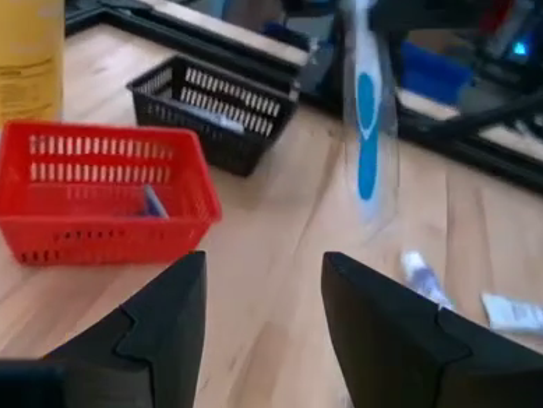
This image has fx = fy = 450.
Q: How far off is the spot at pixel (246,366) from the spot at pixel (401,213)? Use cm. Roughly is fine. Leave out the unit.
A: 27
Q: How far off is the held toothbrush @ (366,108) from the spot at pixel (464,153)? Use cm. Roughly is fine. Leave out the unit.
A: 44
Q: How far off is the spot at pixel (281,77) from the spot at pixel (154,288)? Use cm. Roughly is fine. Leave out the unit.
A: 59
